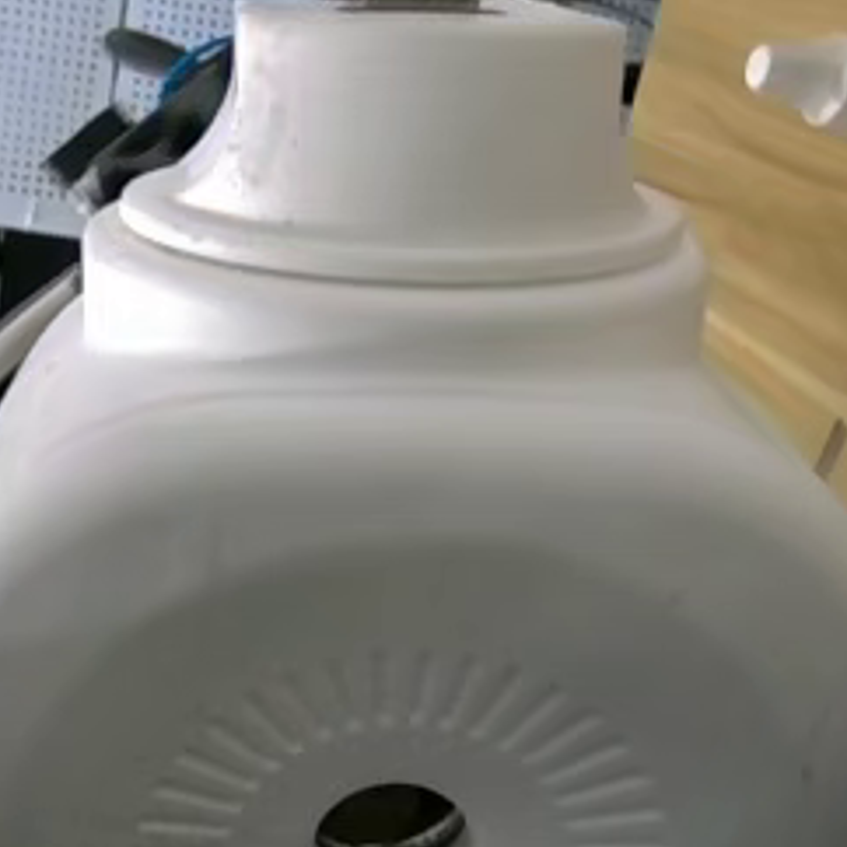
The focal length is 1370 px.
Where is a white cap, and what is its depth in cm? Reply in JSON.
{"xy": [845, 85], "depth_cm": 39.3}
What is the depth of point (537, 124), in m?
0.069
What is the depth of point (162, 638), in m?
0.069
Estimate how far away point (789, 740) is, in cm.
7.0
